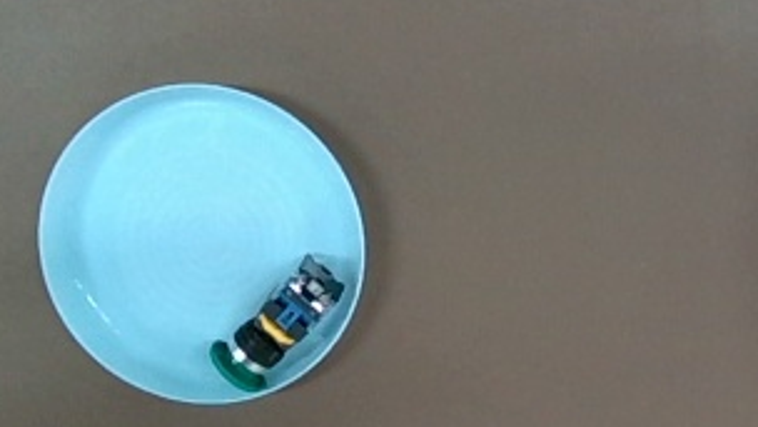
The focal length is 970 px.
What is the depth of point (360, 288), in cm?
55.0
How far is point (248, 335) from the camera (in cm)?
54.0
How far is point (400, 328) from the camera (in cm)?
57.4
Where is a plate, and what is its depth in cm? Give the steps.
Pixel: (188, 201)
Endpoints: (38, 244), (365, 244)
Size in the image = 365 - 38 = 327 px
Actual size ≈ 18.7 cm
Depth = focal length * actual size / size in the image = 970 * 18.7 / 327 = 55.5 cm
